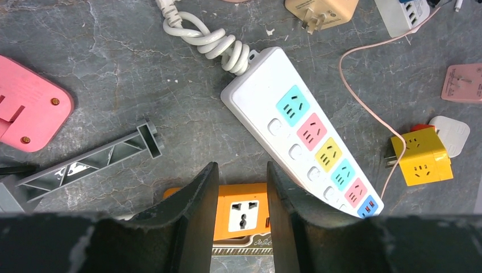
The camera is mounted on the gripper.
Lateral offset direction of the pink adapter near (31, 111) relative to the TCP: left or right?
left
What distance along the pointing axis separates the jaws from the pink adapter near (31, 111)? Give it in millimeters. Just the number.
52
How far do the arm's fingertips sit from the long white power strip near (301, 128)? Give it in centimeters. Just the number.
14.7
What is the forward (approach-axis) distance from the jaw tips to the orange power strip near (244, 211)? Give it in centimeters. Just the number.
2.6
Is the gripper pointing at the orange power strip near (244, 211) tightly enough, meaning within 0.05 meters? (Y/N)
N
